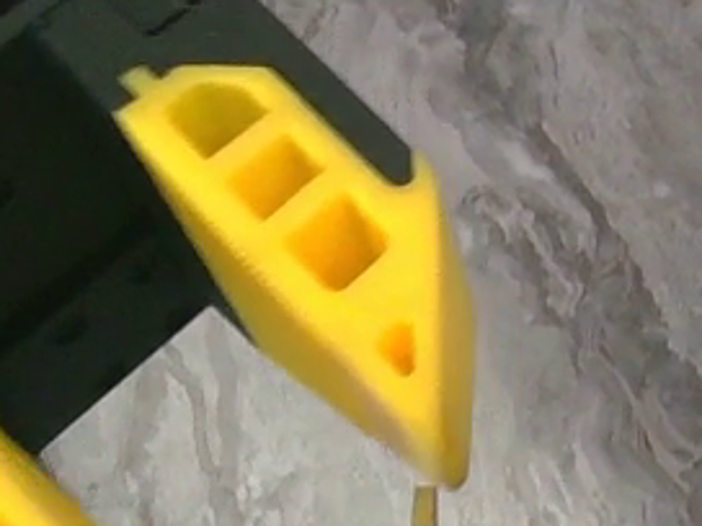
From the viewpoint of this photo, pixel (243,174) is 129 millimetres away.
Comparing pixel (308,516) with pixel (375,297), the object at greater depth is pixel (308,516).
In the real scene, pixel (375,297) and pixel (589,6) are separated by 597 millimetres, point to point.
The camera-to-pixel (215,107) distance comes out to 135 millimetres.
